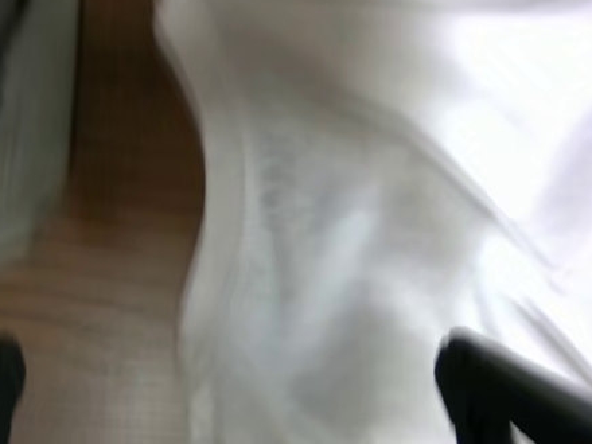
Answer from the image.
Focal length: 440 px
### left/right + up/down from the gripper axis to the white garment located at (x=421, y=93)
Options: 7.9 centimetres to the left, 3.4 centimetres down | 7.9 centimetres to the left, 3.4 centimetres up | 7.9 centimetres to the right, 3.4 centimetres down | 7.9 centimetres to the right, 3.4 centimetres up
7.9 centimetres to the right, 3.4 centimetres up

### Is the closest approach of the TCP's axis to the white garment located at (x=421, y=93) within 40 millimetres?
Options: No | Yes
No

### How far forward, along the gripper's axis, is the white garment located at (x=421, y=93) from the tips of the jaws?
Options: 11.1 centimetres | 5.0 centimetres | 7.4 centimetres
11.1 centimetres

